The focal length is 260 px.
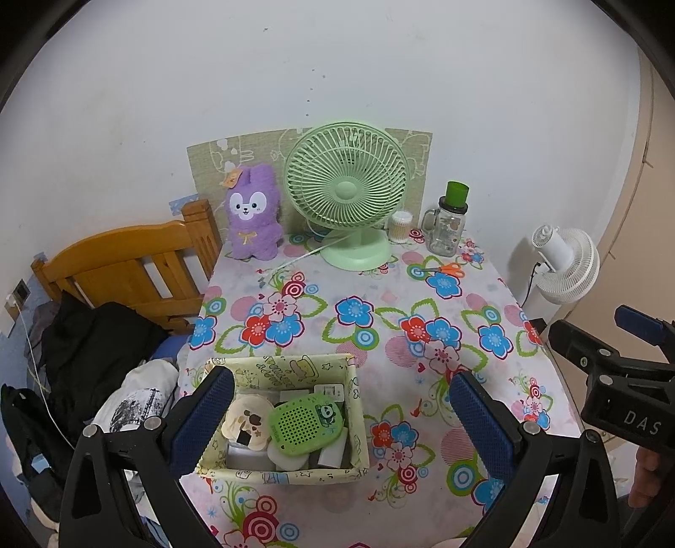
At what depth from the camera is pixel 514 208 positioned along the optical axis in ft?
2.28

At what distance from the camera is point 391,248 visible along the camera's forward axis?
2.069ft

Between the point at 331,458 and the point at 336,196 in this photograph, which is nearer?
the point at 331,458

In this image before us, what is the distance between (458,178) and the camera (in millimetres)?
617

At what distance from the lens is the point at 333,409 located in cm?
30.1

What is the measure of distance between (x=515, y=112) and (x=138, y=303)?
1367 millimetres

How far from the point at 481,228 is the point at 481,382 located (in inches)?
22.48

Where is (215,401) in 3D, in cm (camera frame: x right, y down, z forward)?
(-5.1, 4.4, 9.1)

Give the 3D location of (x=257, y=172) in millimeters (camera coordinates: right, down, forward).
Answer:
(-189, -280, 527)

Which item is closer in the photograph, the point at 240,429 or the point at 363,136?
the point at 240,429

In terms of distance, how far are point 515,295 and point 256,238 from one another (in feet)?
3.68

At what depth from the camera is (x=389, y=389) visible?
1.258ft

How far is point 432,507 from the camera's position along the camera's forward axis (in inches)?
9.76

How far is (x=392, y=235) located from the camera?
65.7 cm

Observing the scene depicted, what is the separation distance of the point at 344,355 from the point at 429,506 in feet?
0.83

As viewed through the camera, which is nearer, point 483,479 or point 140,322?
point 483,479

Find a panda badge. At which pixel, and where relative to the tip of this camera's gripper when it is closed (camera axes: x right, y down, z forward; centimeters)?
(304, 423), offset (-4.3, 12.4, 15.9)

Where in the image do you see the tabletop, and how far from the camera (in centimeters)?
[379, 320], 48.4 centimeters

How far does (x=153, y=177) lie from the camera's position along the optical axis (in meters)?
0.49
